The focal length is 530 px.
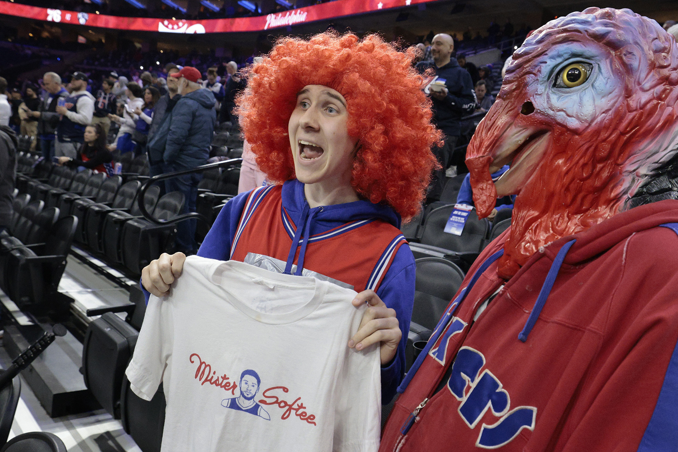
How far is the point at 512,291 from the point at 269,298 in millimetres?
612

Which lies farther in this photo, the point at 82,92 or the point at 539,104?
the point at 82,92

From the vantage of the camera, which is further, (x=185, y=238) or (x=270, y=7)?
(x=270, y=7)

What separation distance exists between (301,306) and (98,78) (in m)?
28.0

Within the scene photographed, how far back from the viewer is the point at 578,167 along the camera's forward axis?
0.73m

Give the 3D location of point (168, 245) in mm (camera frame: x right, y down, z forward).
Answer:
(-1459, 164, 4642)

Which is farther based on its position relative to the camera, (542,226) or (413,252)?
(413,252)

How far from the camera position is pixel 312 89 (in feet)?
4.67

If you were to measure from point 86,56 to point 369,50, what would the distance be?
30425 millimetres

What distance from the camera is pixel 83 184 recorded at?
7.26 meters

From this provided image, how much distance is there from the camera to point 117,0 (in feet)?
95.9

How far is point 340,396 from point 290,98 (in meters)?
0.88

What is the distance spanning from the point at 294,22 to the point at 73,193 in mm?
15355

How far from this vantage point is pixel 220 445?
3.95 ft

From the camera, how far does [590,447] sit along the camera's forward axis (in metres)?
0.60

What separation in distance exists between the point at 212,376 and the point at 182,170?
12.9 ft

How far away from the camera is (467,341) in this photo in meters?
0.84

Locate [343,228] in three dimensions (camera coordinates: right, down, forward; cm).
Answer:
(1, 1, 133)

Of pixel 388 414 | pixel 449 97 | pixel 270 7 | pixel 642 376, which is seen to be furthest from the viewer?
pixel 270 7

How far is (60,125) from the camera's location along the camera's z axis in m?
8.03

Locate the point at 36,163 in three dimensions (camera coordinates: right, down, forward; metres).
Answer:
(-4.98, -1.03, 8.93)

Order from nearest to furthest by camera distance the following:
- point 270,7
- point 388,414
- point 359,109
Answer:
point 359,109
point 388,414
point 270,7

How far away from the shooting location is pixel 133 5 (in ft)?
95.8
